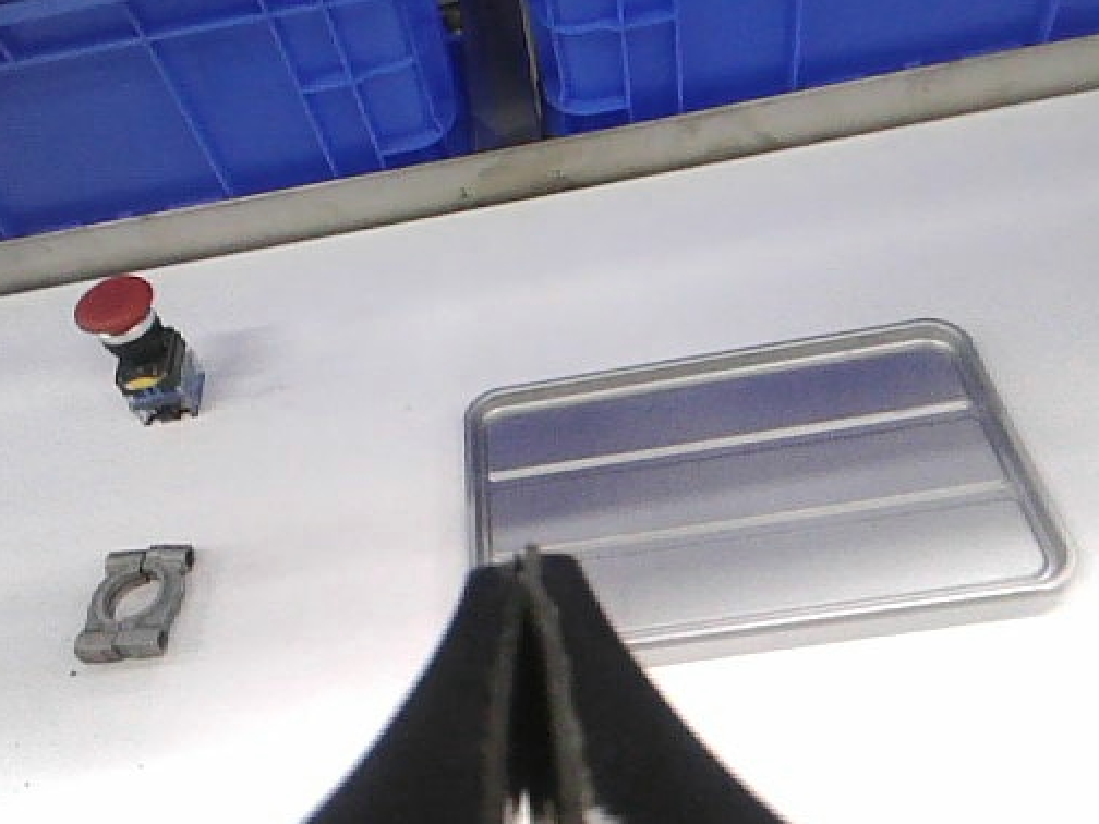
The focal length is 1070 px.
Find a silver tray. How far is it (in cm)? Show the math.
Location: (796, 489)
Endpoints: (474, 547), (1021, 457)
Apparent span = √((1021 - 474)² + (547 - 457)²) = 554 px
Actual span ≈ 23.0 cm
Distance from the camera = focal length × actual span / apparent span = 1070 × 23.0 / 554 = 44.4 cm
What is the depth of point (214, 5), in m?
0.53
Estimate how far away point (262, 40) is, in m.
0.55
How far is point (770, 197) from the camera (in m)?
0.59
